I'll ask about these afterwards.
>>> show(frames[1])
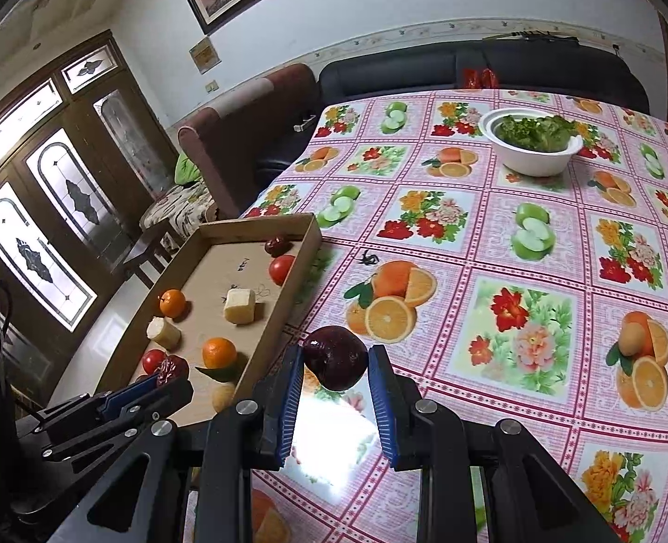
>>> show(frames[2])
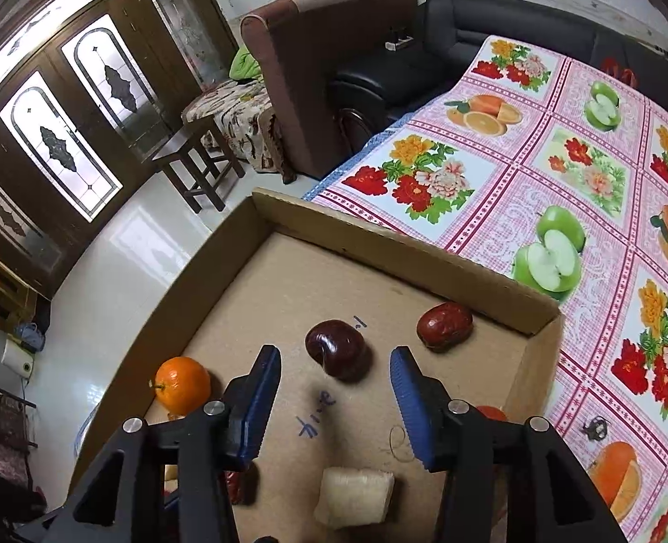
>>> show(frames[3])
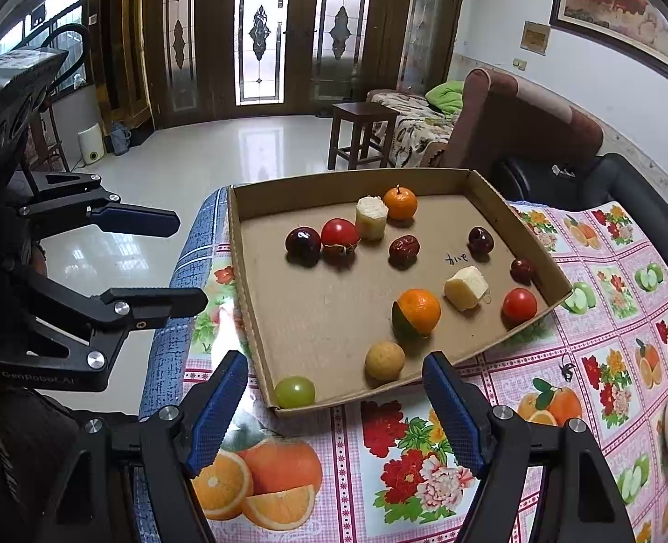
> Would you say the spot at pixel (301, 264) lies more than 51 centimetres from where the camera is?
nope
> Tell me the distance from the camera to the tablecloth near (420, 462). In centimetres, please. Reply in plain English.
It's 15.2 centimetres away.
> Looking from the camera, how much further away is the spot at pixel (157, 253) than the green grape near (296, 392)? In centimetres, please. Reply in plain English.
Close to 113.0 centimetres.
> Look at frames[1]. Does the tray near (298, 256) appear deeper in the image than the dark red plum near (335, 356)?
yep
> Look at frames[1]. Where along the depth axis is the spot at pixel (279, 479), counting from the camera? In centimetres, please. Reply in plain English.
Roughly 16.8 centimetres from the viewpoint.
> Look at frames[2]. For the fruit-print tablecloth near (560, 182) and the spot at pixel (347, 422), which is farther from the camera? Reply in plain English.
It's the fruit-print tablecloth near (560, 182).
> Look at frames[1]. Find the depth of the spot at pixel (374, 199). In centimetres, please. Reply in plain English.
Estimated at 36.5 centimetres.
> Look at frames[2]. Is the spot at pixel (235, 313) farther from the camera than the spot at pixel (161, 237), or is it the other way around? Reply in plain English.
The farther one is the spot at pixel (161, 237).
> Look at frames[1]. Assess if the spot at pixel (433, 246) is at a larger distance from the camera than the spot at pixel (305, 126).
nope
